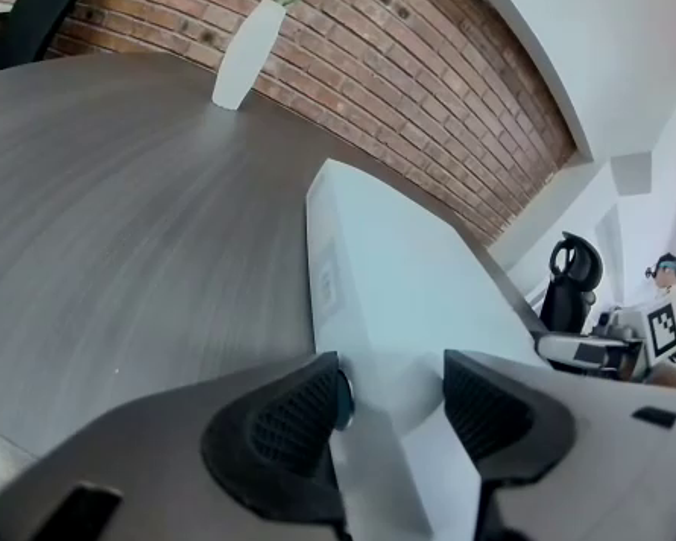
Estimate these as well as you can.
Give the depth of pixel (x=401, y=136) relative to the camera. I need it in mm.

700 mm

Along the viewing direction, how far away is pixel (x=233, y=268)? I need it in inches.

6.7 in

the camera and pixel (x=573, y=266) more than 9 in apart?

Yes

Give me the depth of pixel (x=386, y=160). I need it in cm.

76.4 cm

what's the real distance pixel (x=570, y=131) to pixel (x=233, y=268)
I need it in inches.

52.5 in

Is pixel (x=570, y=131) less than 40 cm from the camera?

No

